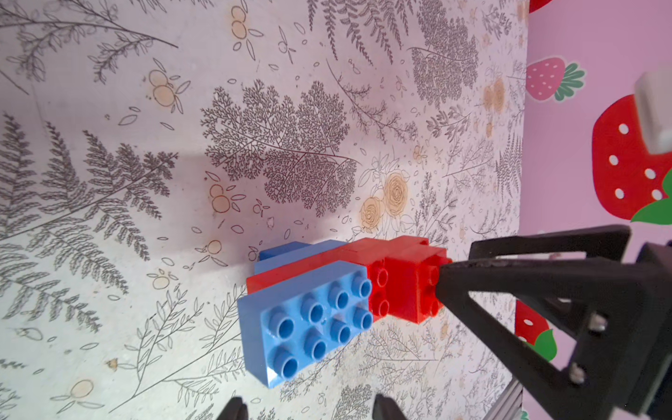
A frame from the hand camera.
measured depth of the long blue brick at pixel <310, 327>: 0.131 meters
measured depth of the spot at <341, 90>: 0.254 meters
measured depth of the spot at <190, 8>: 0.170 meters
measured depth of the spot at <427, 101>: 0.345 meters
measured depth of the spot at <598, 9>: 0.541 meters
